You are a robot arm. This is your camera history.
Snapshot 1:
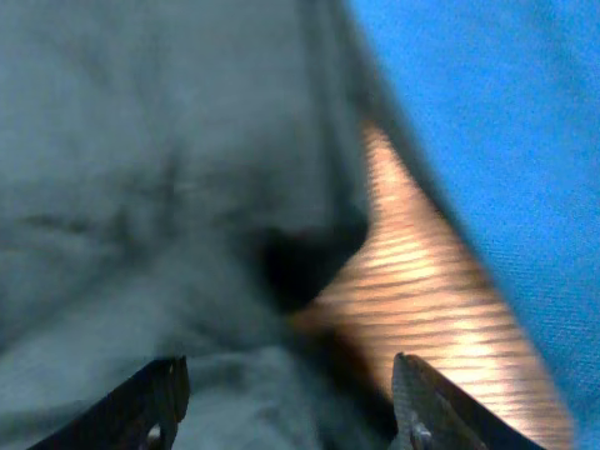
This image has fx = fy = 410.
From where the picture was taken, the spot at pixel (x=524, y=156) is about 4 inches away.
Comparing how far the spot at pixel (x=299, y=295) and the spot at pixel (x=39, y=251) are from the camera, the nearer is the spot at pixel (x=299, y=295).
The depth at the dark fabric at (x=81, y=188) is 6 inches.
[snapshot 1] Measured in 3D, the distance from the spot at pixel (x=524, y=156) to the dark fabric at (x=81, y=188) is 6 inches.
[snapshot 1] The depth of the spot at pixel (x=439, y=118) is 4 inches.
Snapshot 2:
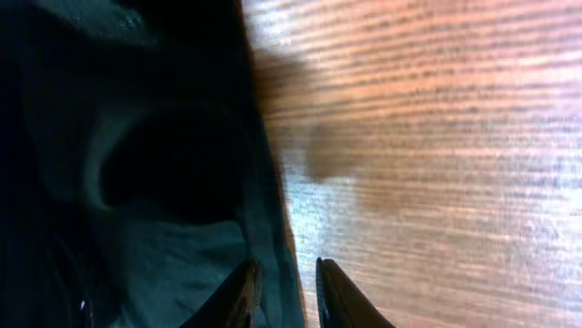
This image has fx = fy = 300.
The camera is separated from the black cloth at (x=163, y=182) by 5 inches.
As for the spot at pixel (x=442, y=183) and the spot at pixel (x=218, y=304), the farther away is the spot at pixel (x=442, y=183).
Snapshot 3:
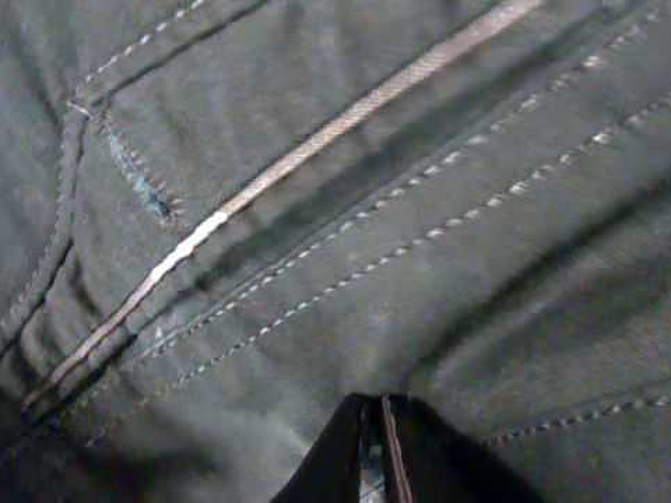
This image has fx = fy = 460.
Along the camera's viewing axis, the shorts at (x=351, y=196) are 4 inches out.
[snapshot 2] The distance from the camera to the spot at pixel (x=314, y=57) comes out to 3 inches.
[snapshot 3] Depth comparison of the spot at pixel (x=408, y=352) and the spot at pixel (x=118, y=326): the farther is the spot at pixel (x=118, y=326).
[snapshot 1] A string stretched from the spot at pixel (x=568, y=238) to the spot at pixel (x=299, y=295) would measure 3 inches.
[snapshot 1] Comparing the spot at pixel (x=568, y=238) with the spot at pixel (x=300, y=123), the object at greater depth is the spot at pixel (x=300, y=123).
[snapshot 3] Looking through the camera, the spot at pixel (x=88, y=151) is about 5 inches away.
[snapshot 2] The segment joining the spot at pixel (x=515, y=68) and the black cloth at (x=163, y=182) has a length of 5 inches.
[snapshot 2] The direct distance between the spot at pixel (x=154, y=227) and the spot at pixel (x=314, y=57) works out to 5 inches.
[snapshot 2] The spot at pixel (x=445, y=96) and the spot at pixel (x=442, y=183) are 1 inch apart.
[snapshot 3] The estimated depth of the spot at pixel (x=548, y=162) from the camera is 3 inches.
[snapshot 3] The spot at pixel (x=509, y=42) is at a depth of 3 inches.
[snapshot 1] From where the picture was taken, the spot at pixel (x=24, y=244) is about 7 inches away.
